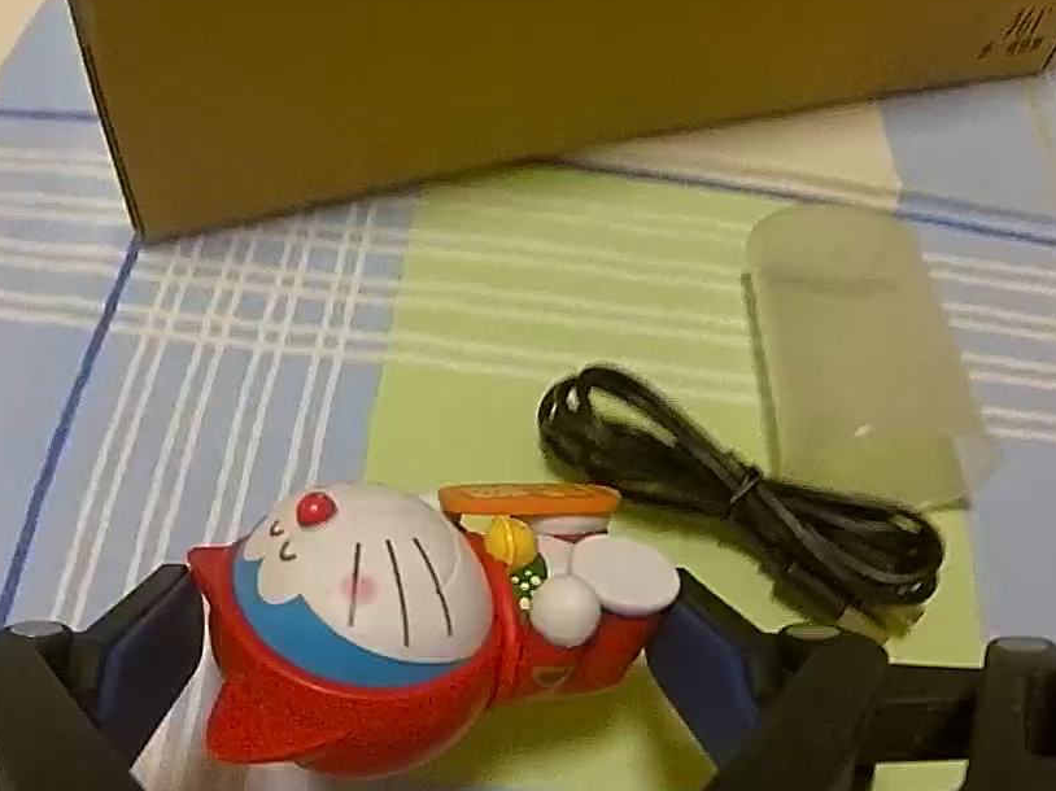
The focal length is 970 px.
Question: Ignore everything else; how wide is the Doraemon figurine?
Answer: The physical width of the Doraemon figurine comes out to 3.4 cm.

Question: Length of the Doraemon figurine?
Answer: In real life, the Doraemon figurine is about 6.5 cm long.

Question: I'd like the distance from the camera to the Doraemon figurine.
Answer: From the viewpoint of this photo, the Doraemon figurine is 12.1 cm away.

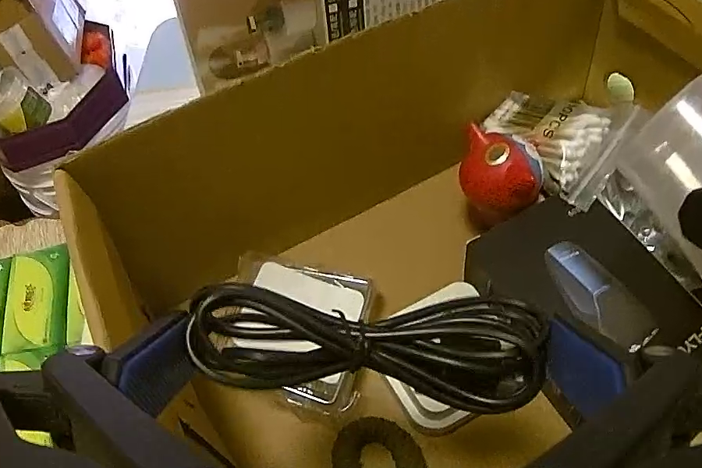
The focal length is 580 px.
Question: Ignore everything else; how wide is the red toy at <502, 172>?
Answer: The physical width of the red toy at <502, 172> comes out to 4.3 cm.

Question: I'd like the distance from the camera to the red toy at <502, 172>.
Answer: From the viewpoint of this photo, the red toy at <502, 172> is 28.5 cm away.

